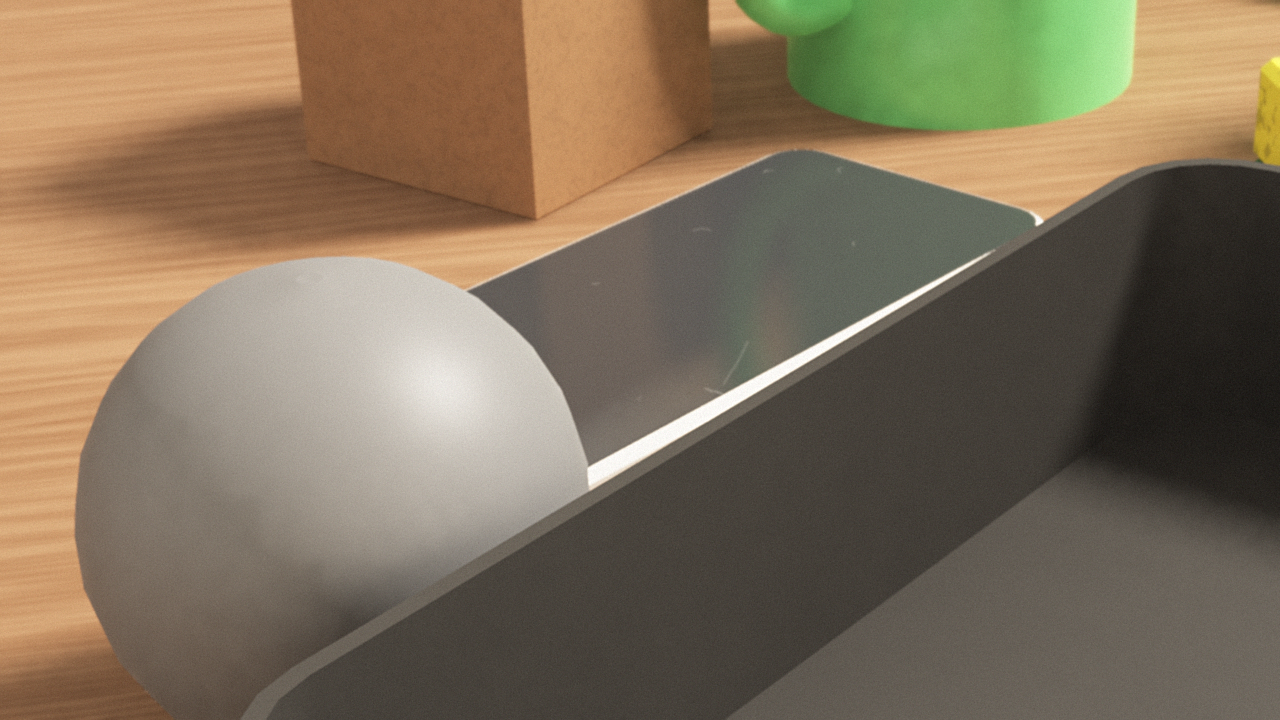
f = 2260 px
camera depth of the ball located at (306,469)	0.263 metres
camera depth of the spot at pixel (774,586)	0.303 metres
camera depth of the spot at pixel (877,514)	0.319 metres
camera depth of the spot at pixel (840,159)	0.469 metres
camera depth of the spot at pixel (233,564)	0.264 metres
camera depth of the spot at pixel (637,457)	0.361 metres
